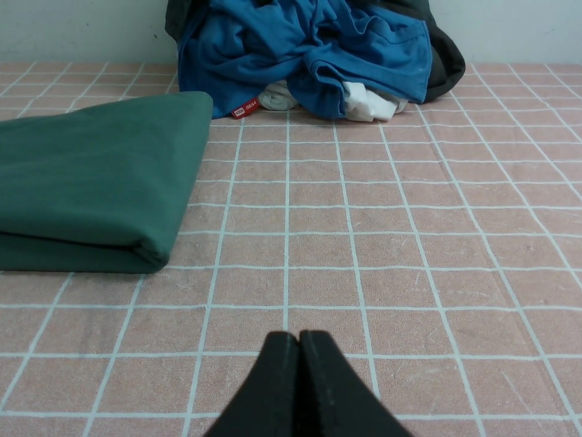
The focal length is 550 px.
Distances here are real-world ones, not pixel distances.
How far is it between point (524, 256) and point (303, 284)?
6.39 inches

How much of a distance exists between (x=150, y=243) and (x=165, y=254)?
0.045 ft

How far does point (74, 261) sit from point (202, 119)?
18.8 centimetres

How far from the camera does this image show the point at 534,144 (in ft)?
1.799

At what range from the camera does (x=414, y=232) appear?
16.58 inches

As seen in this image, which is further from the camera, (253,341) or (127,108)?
(127,108)

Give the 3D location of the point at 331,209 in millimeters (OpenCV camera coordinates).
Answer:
(33, -7, 447)

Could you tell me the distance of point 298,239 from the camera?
0.413 meters

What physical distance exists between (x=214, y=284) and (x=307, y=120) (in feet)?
0.938

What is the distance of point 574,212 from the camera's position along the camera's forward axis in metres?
0.446

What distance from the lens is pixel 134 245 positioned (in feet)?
1.192

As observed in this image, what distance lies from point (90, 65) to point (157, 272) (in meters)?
0.485

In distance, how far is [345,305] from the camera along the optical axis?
35.1cm

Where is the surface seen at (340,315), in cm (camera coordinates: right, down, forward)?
(3.1, 6.1, 34.4)

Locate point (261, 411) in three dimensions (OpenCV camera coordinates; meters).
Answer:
(-0.004, 0.029, 0.081)

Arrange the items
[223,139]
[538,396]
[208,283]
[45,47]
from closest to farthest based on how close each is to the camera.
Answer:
[538,396] → [208,283] → [223,139] → [45,47]

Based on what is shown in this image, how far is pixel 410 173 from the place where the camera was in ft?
1.631

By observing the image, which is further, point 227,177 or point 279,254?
point 227,177

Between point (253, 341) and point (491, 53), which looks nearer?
point (253, 341)

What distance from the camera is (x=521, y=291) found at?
1.204 feet

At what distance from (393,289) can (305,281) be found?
0.058 metres

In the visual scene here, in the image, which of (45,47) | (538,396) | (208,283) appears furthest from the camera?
(45,47)

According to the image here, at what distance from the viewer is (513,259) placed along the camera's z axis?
15.55 inches
